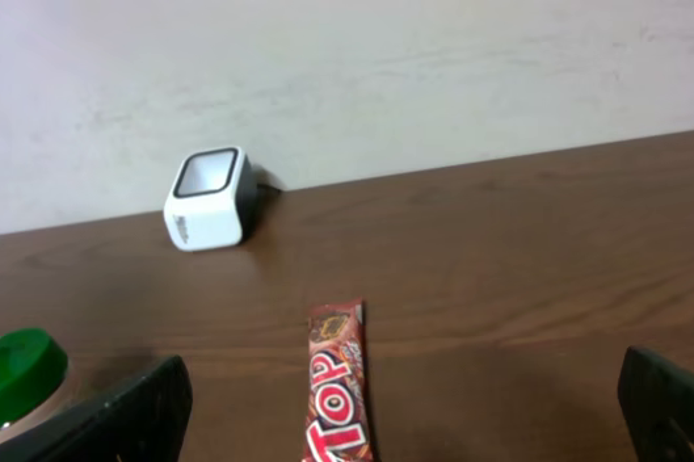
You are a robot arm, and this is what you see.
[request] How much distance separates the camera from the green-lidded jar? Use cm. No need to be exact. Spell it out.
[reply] twenty-four centimetres
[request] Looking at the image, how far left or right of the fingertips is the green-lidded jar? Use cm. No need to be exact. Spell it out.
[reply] twenty-one centimetres left
